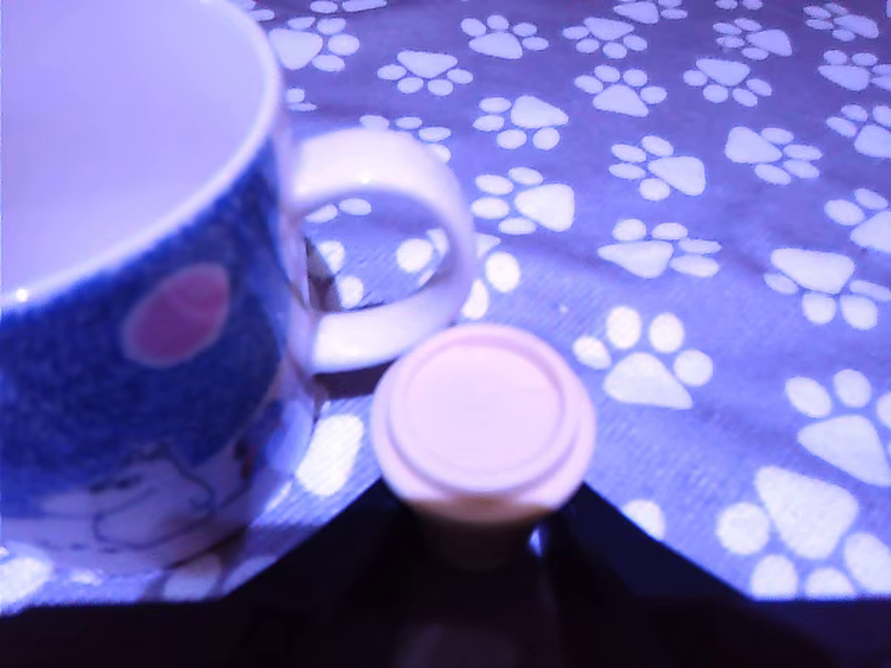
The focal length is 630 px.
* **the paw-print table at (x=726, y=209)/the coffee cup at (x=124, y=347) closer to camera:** The coffee cup.
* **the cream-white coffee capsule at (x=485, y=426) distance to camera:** 8.9 centimeters.
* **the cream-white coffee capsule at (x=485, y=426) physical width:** 3.3 centimeters.
